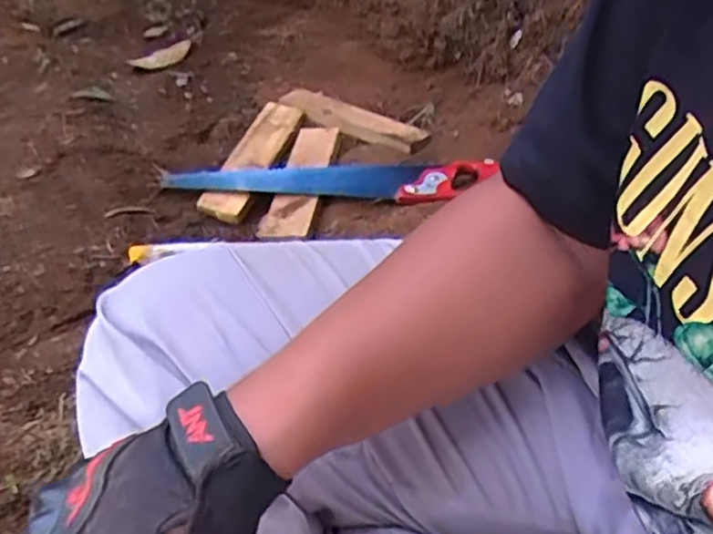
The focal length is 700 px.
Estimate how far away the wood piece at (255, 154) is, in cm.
102.6
